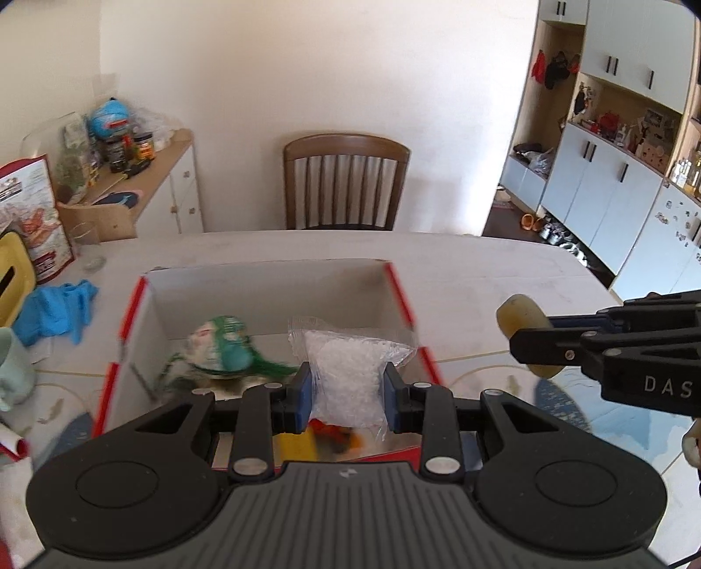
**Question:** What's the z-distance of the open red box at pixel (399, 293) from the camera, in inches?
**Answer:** 12.9 inches

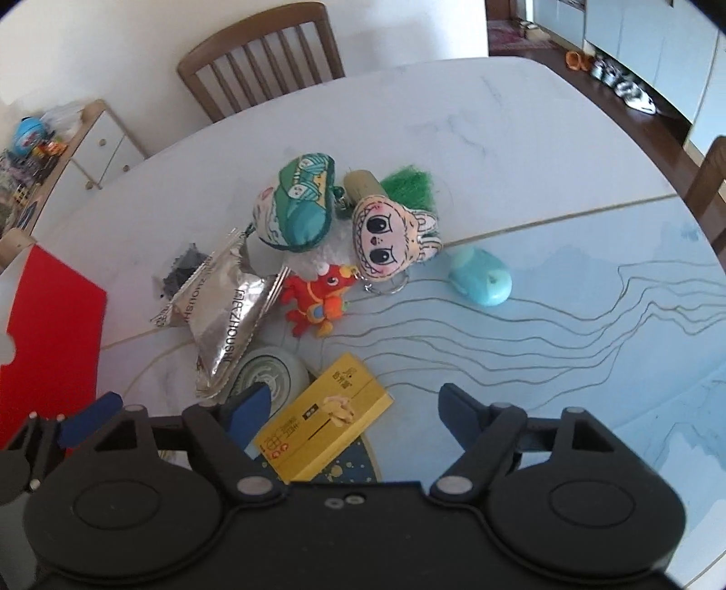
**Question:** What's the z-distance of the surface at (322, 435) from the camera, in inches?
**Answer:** 6.1 inches

